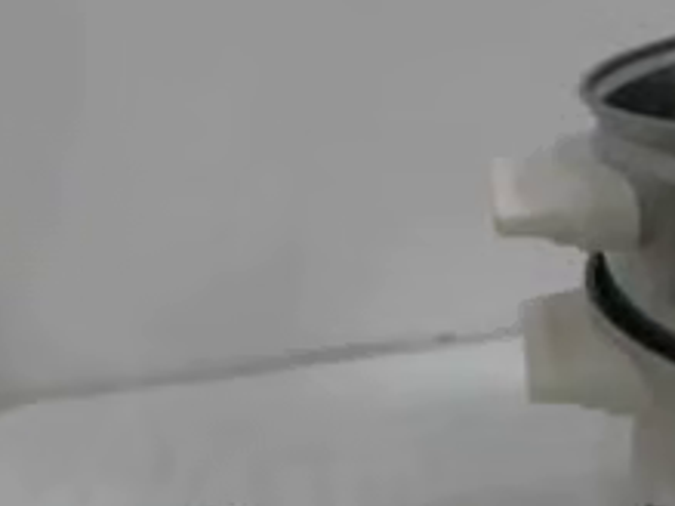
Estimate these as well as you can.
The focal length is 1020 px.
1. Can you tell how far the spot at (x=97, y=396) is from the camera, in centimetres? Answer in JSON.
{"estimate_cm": 72.9}
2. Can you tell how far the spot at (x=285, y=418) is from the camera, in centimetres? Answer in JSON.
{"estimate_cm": 64.6}
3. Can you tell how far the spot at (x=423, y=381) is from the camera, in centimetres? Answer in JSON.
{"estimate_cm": 66.3}
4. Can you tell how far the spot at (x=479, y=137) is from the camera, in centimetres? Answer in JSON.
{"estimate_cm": 68.2}
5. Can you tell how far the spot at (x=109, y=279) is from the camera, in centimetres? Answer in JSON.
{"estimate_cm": 72.1}
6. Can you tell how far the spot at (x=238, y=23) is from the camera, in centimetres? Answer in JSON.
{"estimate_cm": 66.8}
